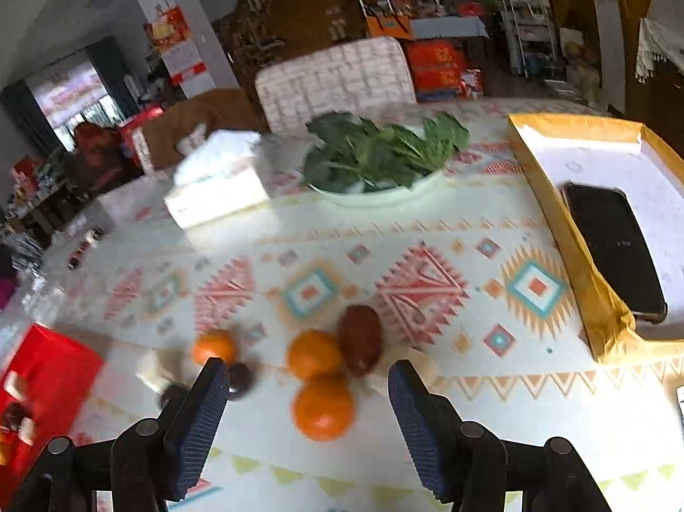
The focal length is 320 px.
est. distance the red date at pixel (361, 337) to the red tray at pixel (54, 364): 41.3 centimeters
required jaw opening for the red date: 2.9 centimeters
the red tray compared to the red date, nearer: The red date
